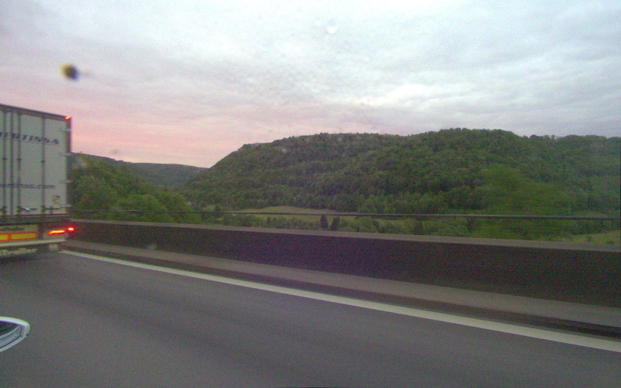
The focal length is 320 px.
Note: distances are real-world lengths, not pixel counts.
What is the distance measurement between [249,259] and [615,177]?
25.9m

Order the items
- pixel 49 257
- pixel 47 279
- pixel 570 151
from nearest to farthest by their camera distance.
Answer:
pixel 47 279
pixel 49 257
pixel 570 151

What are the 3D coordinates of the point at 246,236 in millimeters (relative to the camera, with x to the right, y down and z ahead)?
(-1470, 817, 7295)

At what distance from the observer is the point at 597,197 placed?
2277 centimetres

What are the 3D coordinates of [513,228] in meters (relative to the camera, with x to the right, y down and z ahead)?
(18.31, 2.44, 28.67)

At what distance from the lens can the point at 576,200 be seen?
28.8 m

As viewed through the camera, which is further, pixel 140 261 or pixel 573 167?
pixel 573 167

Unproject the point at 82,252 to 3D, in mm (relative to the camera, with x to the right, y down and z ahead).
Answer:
(-7225, 1590, 10029)

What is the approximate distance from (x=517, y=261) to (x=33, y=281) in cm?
861

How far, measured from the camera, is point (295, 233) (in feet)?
21.9

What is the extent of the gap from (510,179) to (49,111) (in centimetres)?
3390

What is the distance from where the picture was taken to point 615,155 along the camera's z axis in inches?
851

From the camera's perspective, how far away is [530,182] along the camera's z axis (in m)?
30.7

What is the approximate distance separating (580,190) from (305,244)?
2630 centimetres

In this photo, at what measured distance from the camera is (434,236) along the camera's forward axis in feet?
17.2

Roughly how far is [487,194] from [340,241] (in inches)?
1135

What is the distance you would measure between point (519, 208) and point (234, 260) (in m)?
31.1

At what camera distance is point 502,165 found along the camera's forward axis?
30.6 meters

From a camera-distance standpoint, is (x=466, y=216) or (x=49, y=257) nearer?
(x=466, y=216)

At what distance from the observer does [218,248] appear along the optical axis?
779 cm

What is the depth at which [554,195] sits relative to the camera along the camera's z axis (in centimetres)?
2927

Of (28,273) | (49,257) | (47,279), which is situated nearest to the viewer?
(47,279)

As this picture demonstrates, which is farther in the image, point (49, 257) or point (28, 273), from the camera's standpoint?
point (49, 257)
